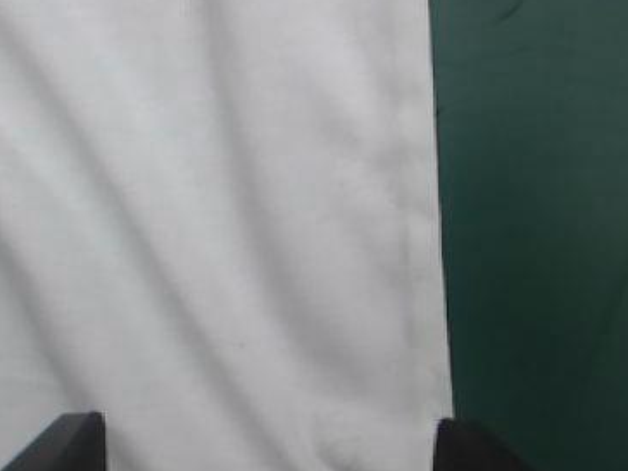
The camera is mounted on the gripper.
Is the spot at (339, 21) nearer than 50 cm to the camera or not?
yes
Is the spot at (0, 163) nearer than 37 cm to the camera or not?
yes
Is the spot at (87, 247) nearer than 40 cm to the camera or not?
yes
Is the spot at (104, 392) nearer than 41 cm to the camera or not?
yes
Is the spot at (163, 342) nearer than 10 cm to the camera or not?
no
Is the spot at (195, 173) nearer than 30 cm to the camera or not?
yes
